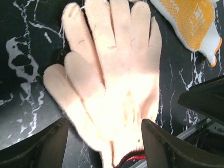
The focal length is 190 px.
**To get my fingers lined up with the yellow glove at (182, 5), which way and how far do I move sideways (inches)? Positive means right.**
4.9

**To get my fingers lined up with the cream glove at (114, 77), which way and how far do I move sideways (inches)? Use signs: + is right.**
0.4

